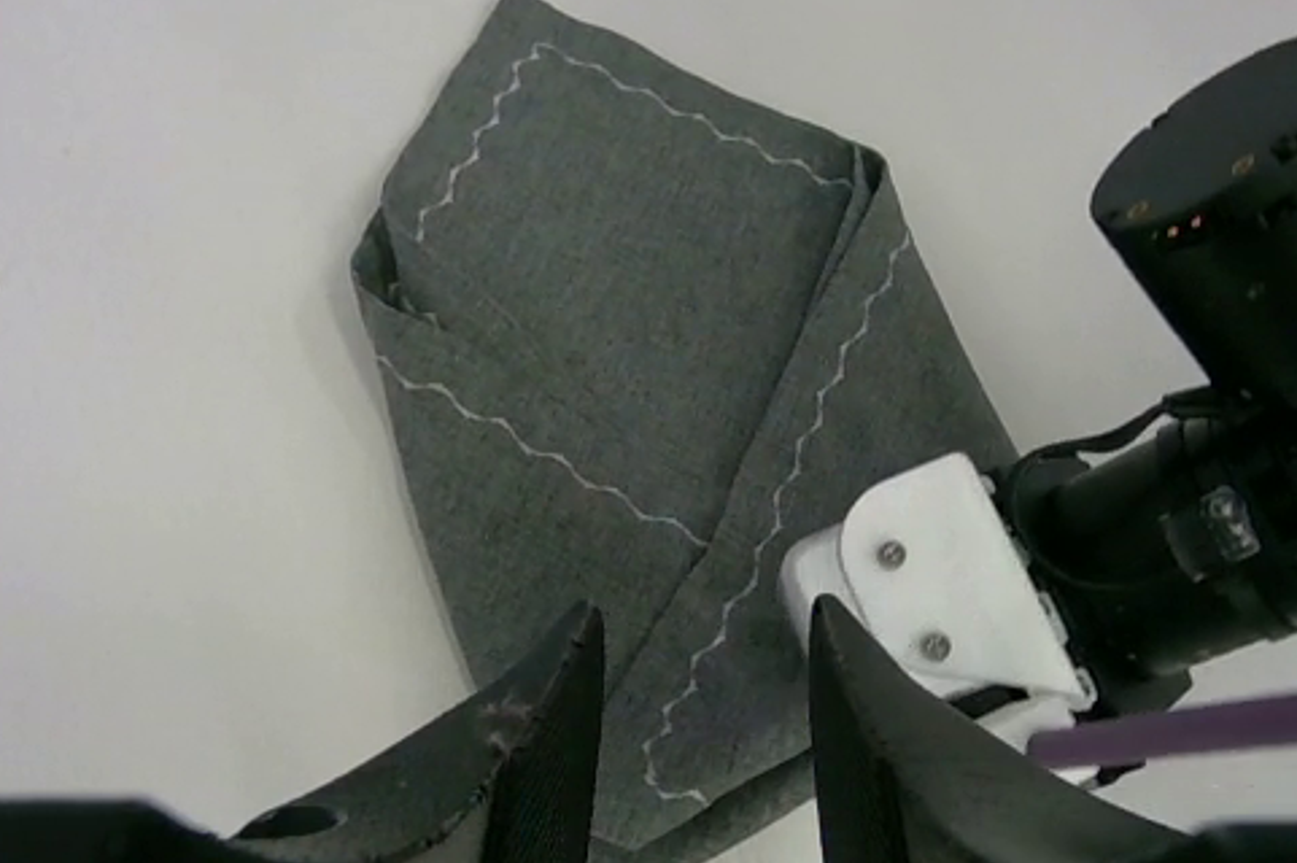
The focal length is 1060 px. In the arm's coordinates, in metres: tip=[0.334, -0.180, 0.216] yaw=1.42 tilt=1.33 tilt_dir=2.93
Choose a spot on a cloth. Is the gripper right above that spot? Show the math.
Cloth: at (653, 316)
Where the gripper would land: (531, 822)
Offset right in the picture ≈ 0.032 m
Offset up in the picture ≈ 0.186 m
Picture right, in the arm's axes = (cos(yaw), sin(yaw)) = (cos(1.42), sin(1.42)) = (0.150, 0.989)
Picture up, in the arm's axes = (-sin(yaw), cos(yaw)) = (-0.989, 0.150)
Move = offset right · picture right + offset up · picture up = 0.032 · (0.150, 0.989) + 0.186 · (-0.989, 0.150) = (-0.179, 0.060) m
Target = tip + move = (0.334, -0.180) + (-0.179, 0.060) = (0.155, -0.120) m
Distance to move = √((-0.179)² + 0.060²) = 0.189 m
Lined up (within 0.02 m)? 0.189 ≥ 0.02, so no
